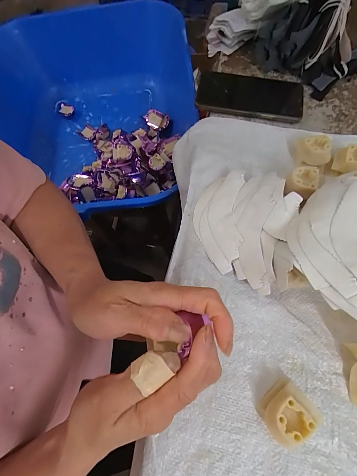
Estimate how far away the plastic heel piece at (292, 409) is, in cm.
24.0
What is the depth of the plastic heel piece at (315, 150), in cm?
34.5
